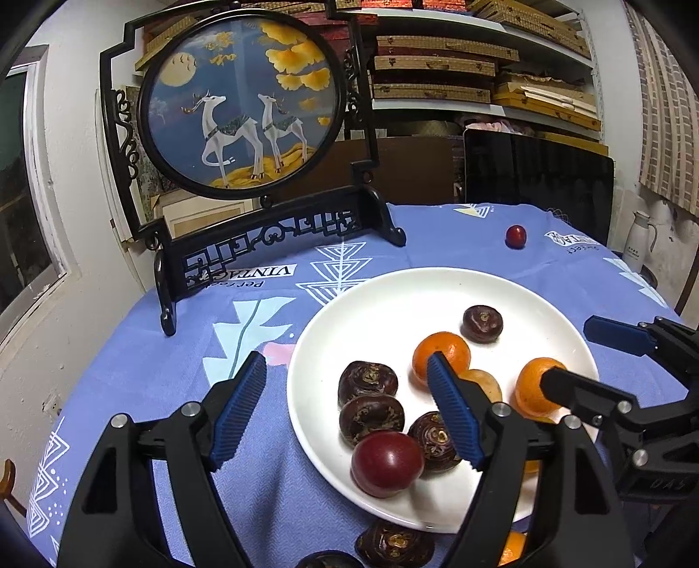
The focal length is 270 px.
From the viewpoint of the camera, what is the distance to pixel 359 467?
0.382 feet

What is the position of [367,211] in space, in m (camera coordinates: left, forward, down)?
(-0.038, 0.461, -0.133)

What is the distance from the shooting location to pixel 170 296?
309 millimetres

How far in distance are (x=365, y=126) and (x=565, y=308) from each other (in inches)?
15.71

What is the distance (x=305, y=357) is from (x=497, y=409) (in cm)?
15.8

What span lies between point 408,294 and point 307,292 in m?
0.129

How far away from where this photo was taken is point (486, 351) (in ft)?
0.703

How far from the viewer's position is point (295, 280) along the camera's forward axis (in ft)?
1.205

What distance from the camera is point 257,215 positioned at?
0.370 metres

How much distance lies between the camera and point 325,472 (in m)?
0.121

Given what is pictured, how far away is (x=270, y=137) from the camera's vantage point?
327 mm

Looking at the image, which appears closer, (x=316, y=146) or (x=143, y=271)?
(x=316, y=146)

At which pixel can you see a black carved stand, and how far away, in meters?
(245, 130), 0.306 meters

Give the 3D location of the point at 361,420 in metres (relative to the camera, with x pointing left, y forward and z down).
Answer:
(-0.009, 0.146, 0.079)

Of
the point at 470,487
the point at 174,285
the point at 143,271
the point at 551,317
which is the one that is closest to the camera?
the point at 470,487

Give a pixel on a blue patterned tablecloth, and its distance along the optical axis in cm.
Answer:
(130,367), 24.1 cm

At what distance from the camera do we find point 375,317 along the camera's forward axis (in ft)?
0.862

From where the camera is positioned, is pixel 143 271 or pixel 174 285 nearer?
pixel 174 285

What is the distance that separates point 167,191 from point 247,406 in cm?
144.6
